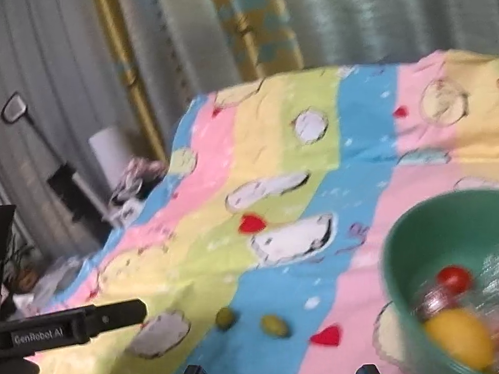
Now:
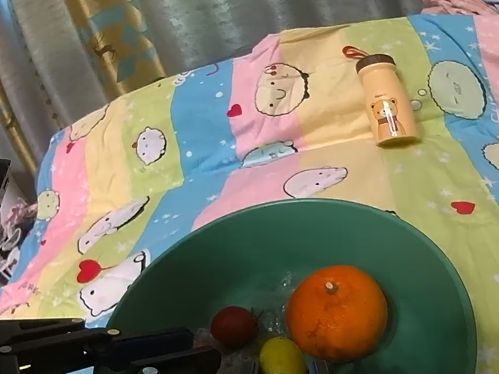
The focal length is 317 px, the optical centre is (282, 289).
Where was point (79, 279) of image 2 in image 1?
[241, 230]
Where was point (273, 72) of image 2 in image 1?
[439, 85]
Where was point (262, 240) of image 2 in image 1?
[485, 217]
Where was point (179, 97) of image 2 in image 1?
[345, 88]
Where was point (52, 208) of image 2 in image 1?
[187, 166]
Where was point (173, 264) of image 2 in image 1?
[421, 217]
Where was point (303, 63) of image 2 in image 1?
[464, 84]
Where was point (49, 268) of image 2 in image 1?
[189, 218]
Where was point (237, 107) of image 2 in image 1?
[404, 110]
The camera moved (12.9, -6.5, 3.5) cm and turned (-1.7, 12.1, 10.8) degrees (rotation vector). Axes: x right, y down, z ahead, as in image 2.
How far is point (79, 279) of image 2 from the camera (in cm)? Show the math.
Match in image 1: (241, 230)
Lens distortion: too large to triangulate
Estimated depth ≈ 40.0 cm
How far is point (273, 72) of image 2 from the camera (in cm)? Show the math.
Match in image 1: (439, 85)
Lens distortion: too large to triangulate
Estimated depth ≈ 43.2 cm
